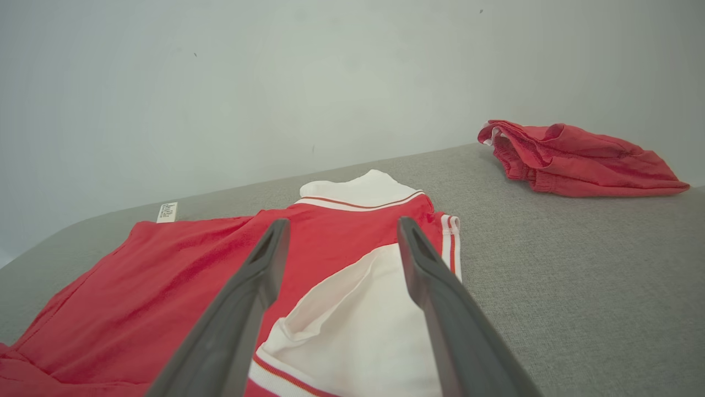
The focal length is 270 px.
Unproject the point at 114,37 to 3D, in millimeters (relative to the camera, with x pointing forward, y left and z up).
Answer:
(539, 499, 380)

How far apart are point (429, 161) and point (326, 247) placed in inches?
9.41

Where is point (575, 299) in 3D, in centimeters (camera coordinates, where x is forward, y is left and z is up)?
(18.1, -15.5, -5.7)

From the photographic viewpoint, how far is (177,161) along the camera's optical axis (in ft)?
2.197

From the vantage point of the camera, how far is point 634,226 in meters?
0.225

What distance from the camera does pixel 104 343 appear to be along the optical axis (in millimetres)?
220

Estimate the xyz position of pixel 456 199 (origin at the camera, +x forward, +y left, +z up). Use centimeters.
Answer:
(30.3, -11.8, 2.1)

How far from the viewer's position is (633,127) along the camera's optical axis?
58.9 centimetres

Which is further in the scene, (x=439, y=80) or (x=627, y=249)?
(x=439, y=80)

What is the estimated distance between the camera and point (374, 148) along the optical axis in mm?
637

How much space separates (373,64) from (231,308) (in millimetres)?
600

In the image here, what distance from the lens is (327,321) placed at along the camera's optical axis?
0.617 ft

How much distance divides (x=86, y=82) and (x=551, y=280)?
919 millimetres

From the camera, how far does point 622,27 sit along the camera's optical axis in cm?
49.8

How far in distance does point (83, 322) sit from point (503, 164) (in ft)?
1.579

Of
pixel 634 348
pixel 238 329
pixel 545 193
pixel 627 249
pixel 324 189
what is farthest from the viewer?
pixel 324 189

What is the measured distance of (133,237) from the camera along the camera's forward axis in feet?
1.158

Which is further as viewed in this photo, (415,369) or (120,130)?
(120,130)

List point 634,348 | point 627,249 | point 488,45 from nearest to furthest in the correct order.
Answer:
point 634,348, point 627,249, point 488,45

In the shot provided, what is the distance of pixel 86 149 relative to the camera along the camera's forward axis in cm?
66.2

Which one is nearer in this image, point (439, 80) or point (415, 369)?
point (415, 369)

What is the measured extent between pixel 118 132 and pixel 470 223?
2.650 ft

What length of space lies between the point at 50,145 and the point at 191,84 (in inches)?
17.58
